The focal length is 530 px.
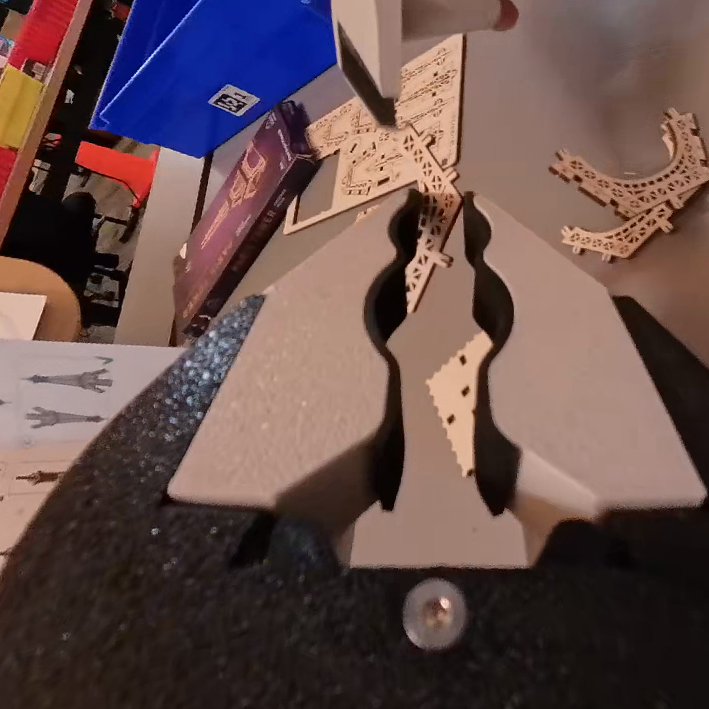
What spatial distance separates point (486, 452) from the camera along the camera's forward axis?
7.8 cm

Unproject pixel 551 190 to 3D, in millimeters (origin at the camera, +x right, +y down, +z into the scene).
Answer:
(87, -73, 210)

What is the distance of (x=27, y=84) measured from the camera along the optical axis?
5.827 ft

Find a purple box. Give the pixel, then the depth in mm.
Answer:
(246,214), 404 mm

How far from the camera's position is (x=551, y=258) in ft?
0.326

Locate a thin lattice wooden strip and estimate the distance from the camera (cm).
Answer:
(432,228), 14.4 cm

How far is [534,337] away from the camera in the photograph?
3.32 inches

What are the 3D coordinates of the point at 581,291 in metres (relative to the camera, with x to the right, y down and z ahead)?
(0.043, -0.012, 0.091)

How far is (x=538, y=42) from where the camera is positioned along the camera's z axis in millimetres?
227

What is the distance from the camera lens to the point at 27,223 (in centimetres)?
178.7

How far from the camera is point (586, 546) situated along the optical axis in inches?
2.38

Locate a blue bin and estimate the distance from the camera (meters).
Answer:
[219, 44], 0.374 meters

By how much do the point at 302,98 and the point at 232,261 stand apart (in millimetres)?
149

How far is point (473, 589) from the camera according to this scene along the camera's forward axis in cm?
5.6
